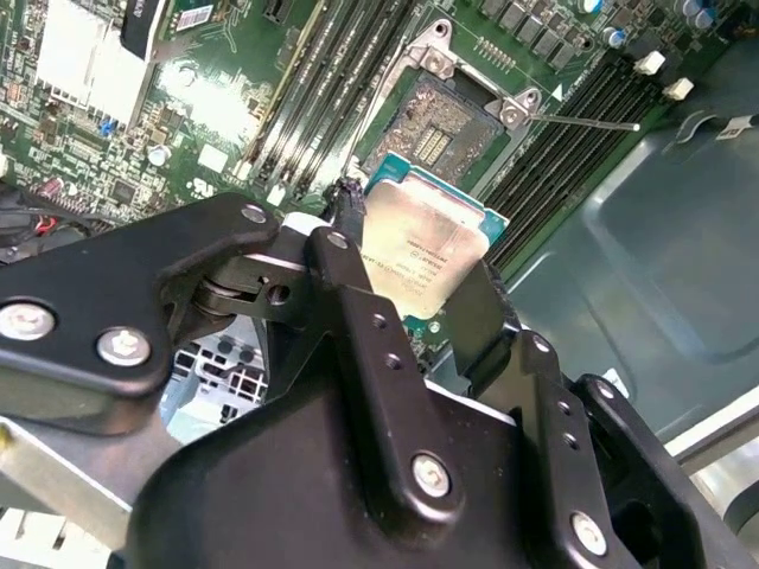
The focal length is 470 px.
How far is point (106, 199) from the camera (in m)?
0.27
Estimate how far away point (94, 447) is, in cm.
6.0
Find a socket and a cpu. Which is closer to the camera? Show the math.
Socket: pixel (441, 125), depth ≈ 24.0 cm
Cpu: pixel (418, 237), depth ≈ 15.1 cm
Compare the depths: 15.1 < 24.0
Closer: cpu
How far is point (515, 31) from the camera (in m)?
0.22
